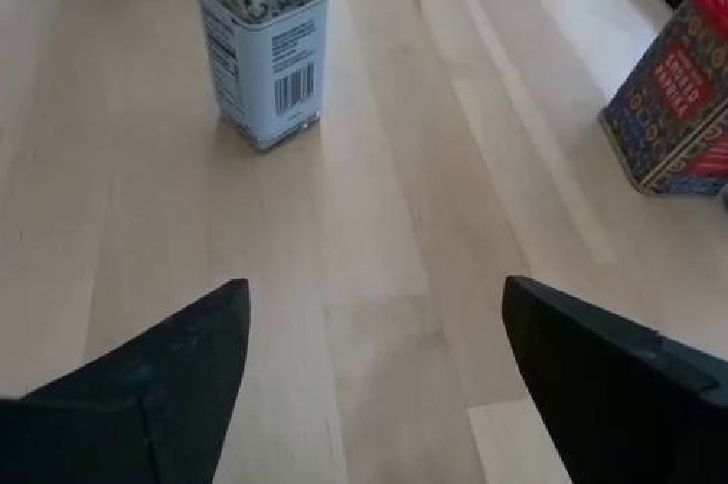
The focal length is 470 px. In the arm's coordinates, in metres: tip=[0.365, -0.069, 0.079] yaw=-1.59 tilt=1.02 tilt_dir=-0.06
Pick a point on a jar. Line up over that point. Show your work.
Jar: at (264, 3)
Spot straight below the gripper: (345, 410)
Error right in the picture ≈ -0.035 m
Error up in the picture ≈ 0.116 m
Picture right, in the arm's axes = (cos(yaw), sin(yaw)) = (cos(-1.59), sin(-1.59)) = (-0.019, -1.000)
Picture up, in the arm's axes = (-sin(yaw), cos(yaw)) = (1.000, -0.019)
Move = error right × picture right + error up × picture up = -0.035 × (-0.019, -1.000) + 0.116 × (1.000, -0.019) = (0.117, 0.033) m
New position = tip + move = (0.365, -0.069) + (0.117, 0.033) = (0.482, -0.036) m
Length of the move = √(0.117² + 0.033²) = 0.122 m
Lined up before moving (within 0.02 m)? 0.122 ≥ 0.02, so no
